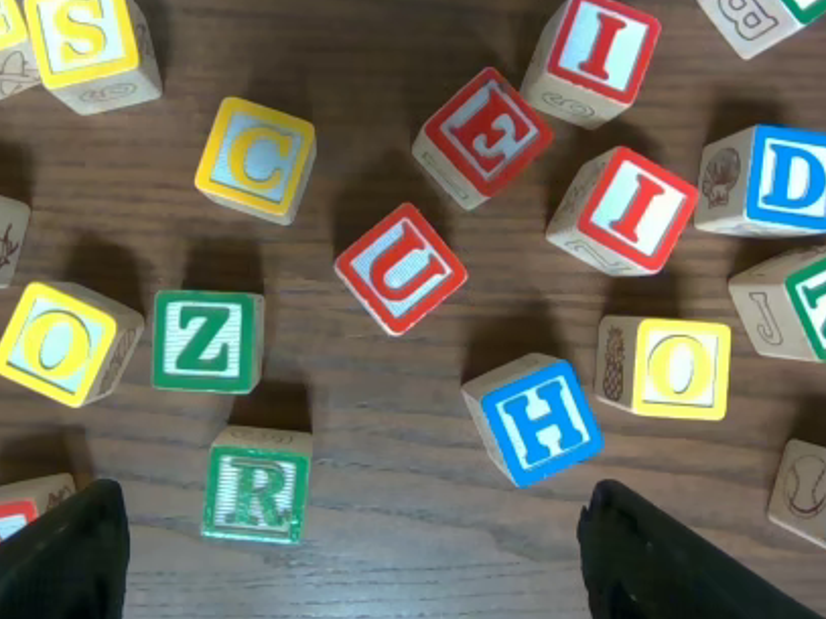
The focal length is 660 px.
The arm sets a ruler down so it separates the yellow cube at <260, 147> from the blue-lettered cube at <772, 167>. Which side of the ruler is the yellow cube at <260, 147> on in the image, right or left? left
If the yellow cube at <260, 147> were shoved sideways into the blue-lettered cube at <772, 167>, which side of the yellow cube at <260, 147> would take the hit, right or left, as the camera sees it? right
